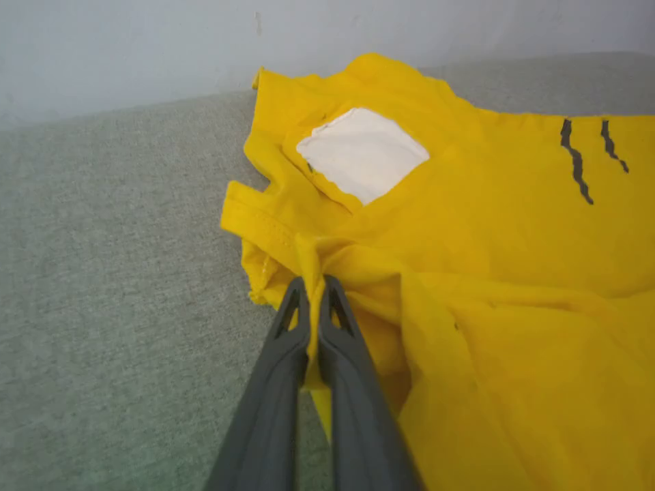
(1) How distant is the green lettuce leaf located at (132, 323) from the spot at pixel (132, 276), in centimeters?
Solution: This photo doesn't show any green lettuce leaf.
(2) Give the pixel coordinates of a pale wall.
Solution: (95, 47)
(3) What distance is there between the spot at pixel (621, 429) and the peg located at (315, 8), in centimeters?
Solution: No peg in view, so I can't say.
